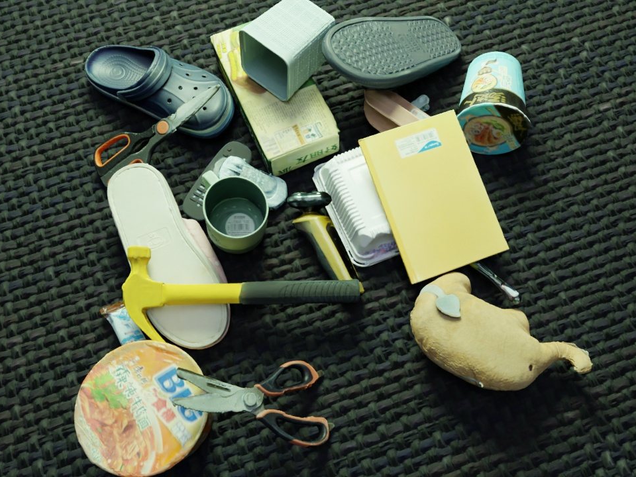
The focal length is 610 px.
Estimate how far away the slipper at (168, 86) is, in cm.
91.1
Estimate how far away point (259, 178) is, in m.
0.852
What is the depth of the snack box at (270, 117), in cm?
91.5
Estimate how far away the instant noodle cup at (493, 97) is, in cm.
88.8
